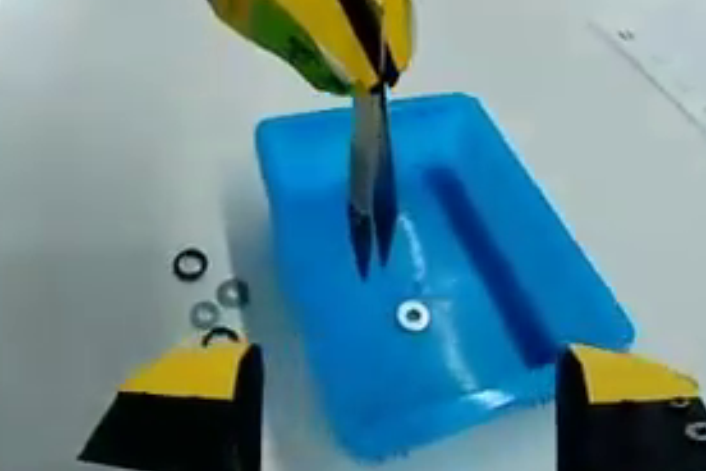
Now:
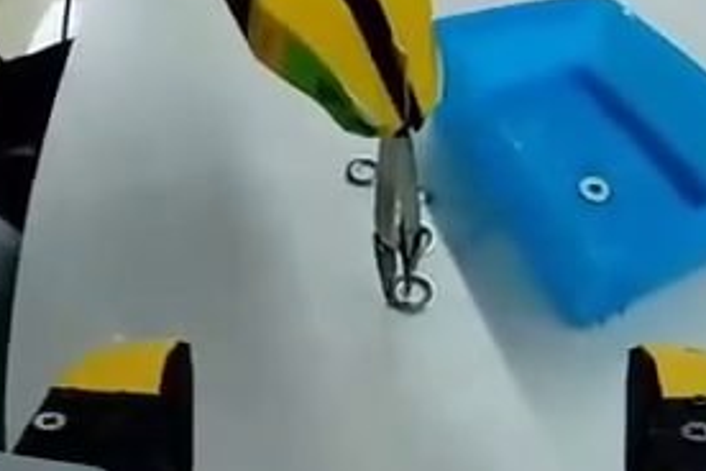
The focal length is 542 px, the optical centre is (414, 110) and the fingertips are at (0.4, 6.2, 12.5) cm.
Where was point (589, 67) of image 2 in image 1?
[447, 170]
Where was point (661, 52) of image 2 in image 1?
[516, 176]
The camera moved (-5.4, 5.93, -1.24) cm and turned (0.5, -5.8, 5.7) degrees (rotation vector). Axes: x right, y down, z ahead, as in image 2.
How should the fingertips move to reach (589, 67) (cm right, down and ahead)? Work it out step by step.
In image 1: (447, 170)
Lens distortion: small
With the camera's turn undone = (447, 170) rotated by (-0.5, 5.8, -5.7) degrees = (509, 169)
Disparity in y = 169 − 67 = 102 px
Pixels from centre = 169 − 110 = 59 px
Depth = (focal length × move down − pixels from centre × move ahead) / disparity = (542 × 5.93 − 59 × (-1.24)) / 102 = (3214.06 − (-73.16)) / 102 = 3287.22 / 102 = 32.2 cm
Right of the camera ≈ 10.8 cm
Down from the camera ≈ -2.6 cm
From the fingertips = (right, down, depth) − fingertips = (10.8, -2.6, 32.2) − (0.4, 6.2, 12.5) = (10.4, -8.8, 19.7) cm
Between the fingers? no
